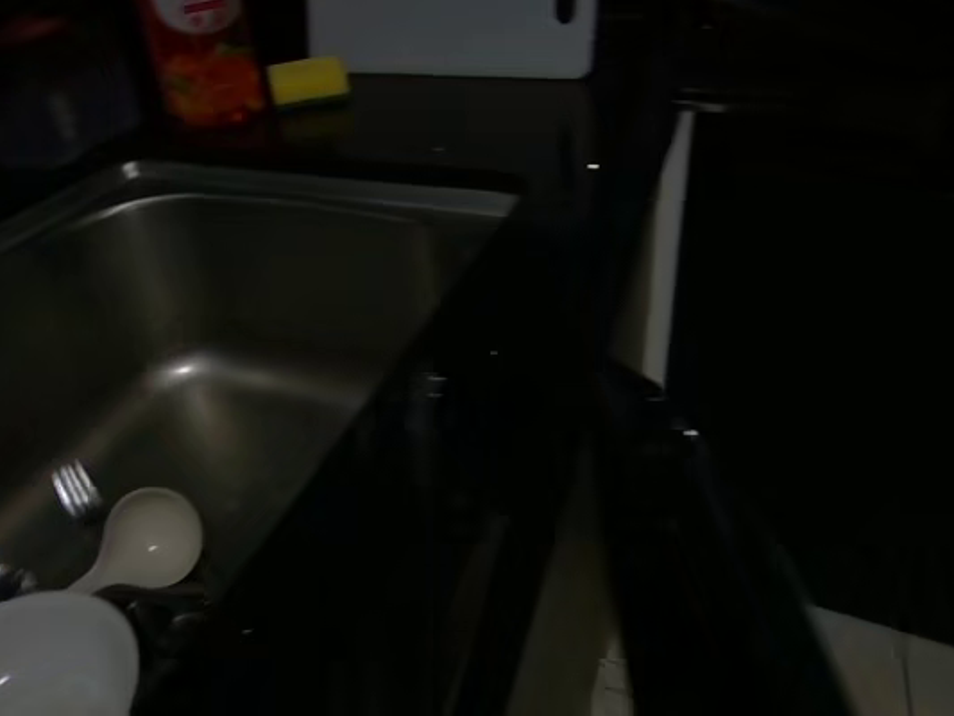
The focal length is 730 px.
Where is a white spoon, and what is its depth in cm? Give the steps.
Pixel: (147, 534)
Endpoints: (103, 529), (186, 573)
Span in pixels = sqrt((186 - 103)^2 + (573 - 529)^2) = 94 px
Physical span ≈ 6.7 cm
Distance = focal length * physical span / span in pixels = 730 * 6.7 / 94 = 52.0 cm
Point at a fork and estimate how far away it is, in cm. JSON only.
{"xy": [77, 487], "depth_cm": 55.3}
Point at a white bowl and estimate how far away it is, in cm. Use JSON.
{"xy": [4, 663], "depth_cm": 43.9}
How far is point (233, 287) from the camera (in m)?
0.63
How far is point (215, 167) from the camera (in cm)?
61.5
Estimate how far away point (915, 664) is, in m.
0.95
